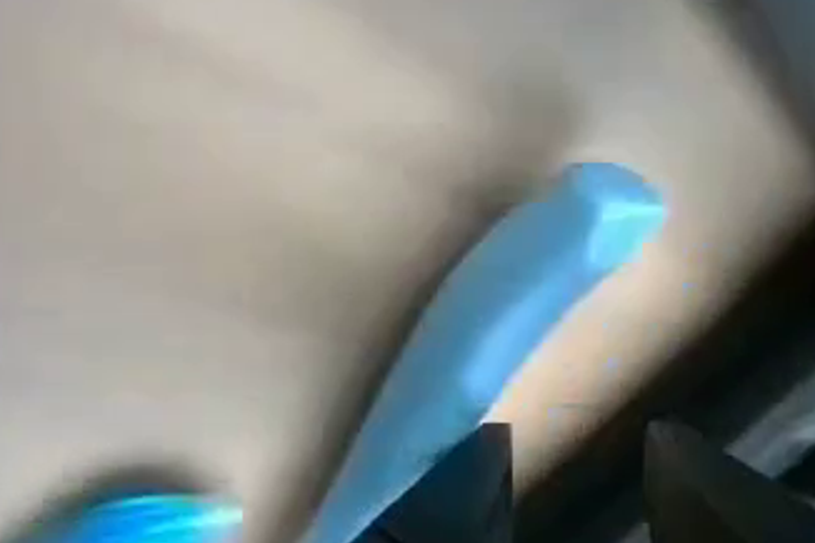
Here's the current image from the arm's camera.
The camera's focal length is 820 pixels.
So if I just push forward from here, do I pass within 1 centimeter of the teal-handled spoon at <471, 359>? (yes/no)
No.
